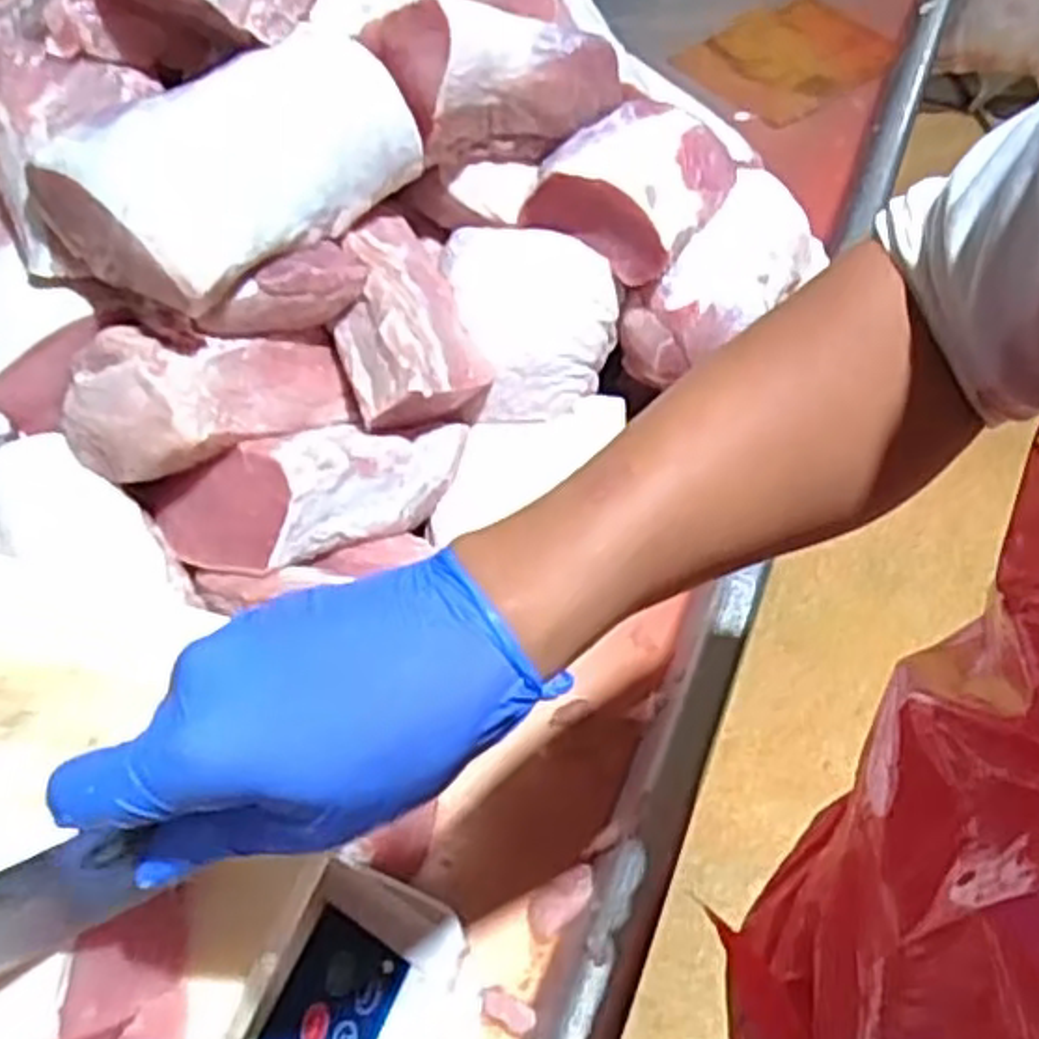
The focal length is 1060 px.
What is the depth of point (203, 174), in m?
0.614
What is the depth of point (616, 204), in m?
0.740
